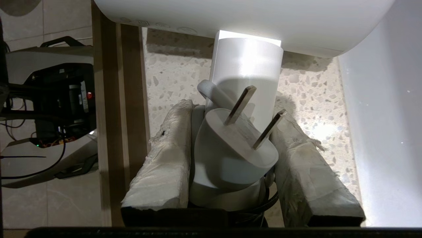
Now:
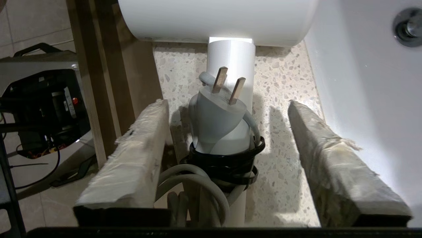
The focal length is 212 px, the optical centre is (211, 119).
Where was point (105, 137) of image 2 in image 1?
[109, 136]
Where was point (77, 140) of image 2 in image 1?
[86, 134]
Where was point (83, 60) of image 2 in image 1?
[98, 56]
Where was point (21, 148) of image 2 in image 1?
[35, 135]
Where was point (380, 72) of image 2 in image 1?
out of view
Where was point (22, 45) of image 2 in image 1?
[51, 37]
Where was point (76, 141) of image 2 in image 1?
[85, 136]
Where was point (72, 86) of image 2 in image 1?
[88, 81]
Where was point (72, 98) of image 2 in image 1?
[87, 92]
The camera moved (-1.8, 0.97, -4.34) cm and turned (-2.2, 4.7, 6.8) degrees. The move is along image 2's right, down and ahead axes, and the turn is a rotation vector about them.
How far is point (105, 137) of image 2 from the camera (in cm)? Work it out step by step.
In image 1: (109, 136)
Lens distortion: small
Without the rotation = (109, 136) rotated by (2.2, -4.7, -6.8) degrees = (90, 142)
Parallax in x = 90 - 105 = -15 px
Pixels from centre = 90 - 211 = -121 px
Depth = (focal length × move right - pixels from centre × move ahead) / parallax = (212 × (-1.8) - (-121) × (-4.34)) / (-15) = (-381.6 - 525.14) / (-15) = -906.74 / (-15) = 60.4 cm
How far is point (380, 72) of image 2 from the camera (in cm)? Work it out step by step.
In image 1: out of view, so can't triangulate
Estimated depth ≈ 30.4 cm
